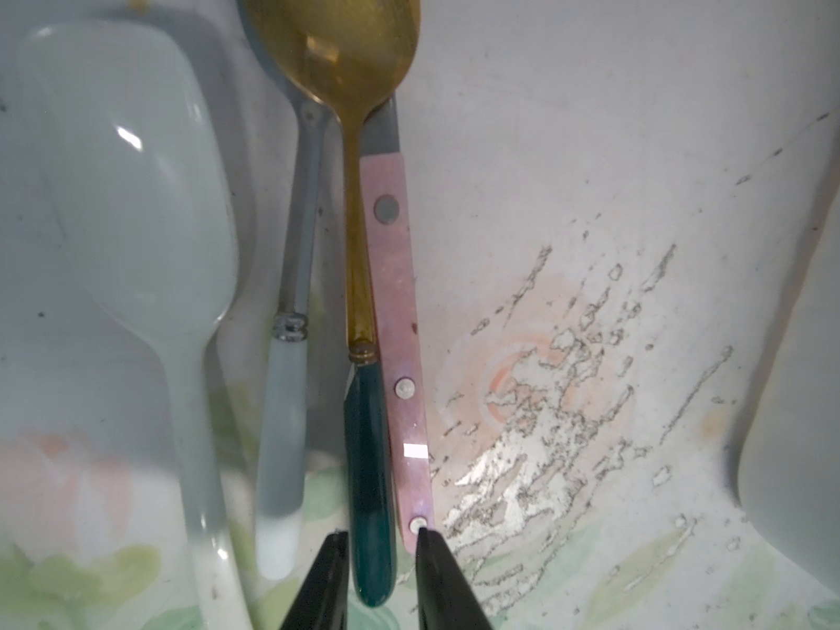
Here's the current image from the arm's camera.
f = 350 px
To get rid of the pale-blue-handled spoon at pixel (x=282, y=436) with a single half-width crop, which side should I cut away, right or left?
left

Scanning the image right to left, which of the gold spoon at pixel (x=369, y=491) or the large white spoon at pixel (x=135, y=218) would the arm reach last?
the large white spoon

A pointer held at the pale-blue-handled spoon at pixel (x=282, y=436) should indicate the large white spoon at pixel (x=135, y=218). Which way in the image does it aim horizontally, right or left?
left

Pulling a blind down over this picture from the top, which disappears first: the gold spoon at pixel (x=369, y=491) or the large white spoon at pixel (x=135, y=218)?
the large white spoon

